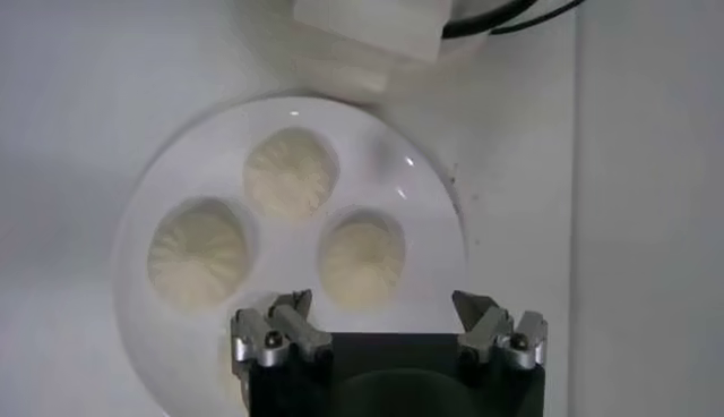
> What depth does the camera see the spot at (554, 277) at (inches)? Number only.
16.1
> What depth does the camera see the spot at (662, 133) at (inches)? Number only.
14.0
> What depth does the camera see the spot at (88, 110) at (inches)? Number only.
13.3
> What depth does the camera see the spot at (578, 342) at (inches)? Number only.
15.9
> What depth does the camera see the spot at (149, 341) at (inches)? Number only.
12.6
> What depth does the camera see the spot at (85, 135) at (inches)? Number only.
13.2
